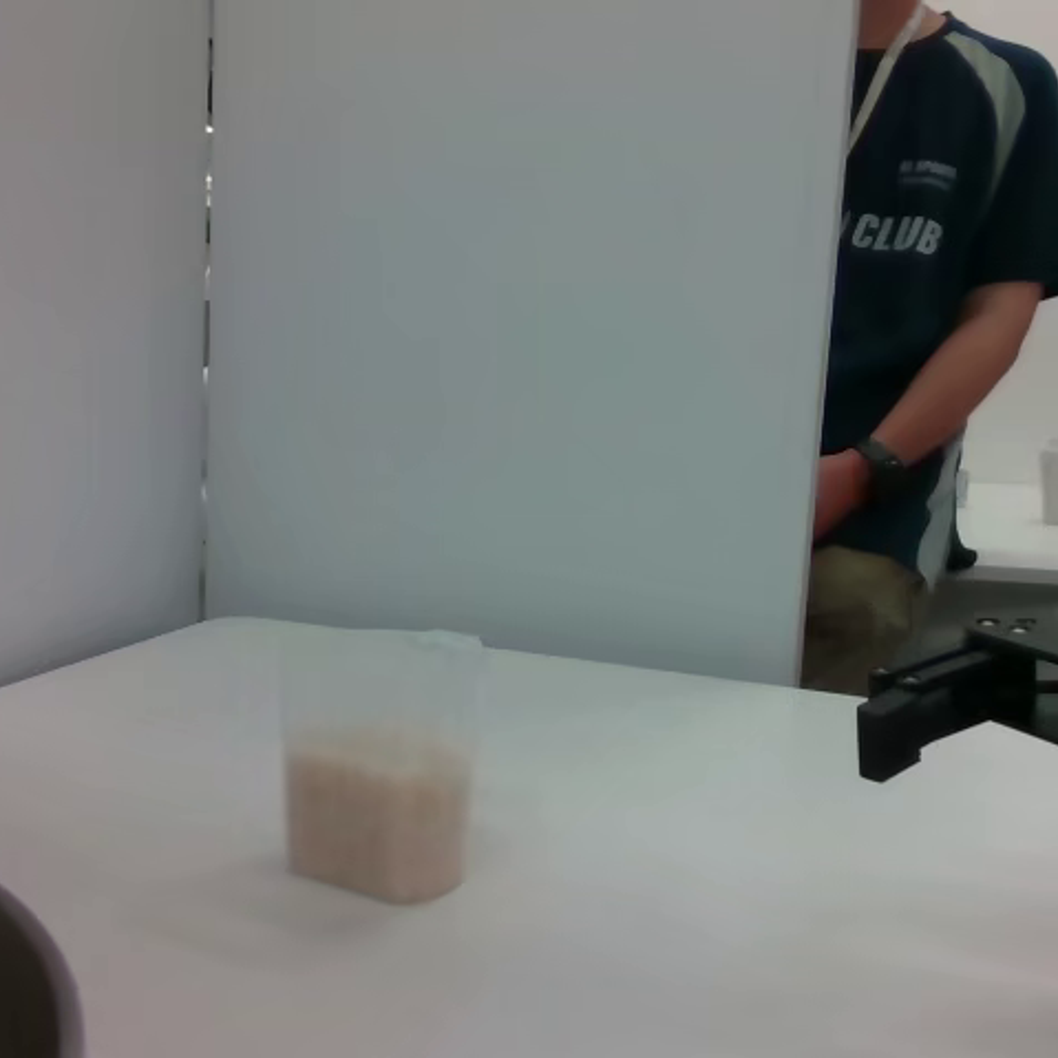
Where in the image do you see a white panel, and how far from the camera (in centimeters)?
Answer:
[520, 334], 79.6 cm
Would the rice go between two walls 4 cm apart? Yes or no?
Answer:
no
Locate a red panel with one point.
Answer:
not in the image
